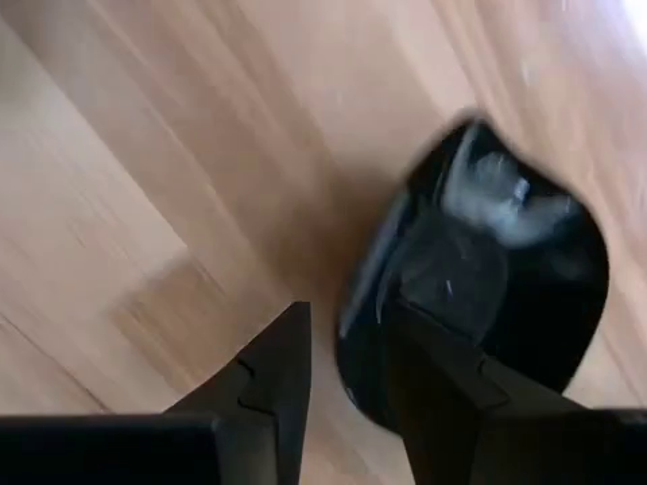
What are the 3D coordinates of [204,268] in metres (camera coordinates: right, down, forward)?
(-0.036, 0.008, 0.130)

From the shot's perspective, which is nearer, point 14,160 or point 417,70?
point 14,160

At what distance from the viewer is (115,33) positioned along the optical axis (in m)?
0.113

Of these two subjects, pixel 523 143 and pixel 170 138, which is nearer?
pixel 170 138

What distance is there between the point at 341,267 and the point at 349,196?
0.023 metres

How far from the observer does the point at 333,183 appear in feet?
0.442

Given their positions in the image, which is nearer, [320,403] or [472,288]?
[472,288]

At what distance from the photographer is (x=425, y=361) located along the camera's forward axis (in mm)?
76

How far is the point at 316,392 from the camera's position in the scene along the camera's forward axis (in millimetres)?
147

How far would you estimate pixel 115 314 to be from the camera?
0.416ft

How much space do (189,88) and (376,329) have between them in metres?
0.083

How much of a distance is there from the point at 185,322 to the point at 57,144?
0.061 metres

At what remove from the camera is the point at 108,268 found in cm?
12.4

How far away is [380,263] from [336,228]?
0.030 m

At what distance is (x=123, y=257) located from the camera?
0.408 ft

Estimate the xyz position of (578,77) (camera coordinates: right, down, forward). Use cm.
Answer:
(8.5, -5.5, 14.8)

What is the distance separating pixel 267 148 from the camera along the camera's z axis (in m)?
0.128

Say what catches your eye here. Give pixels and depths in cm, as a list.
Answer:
- plate [504,288]: 12.8 cm
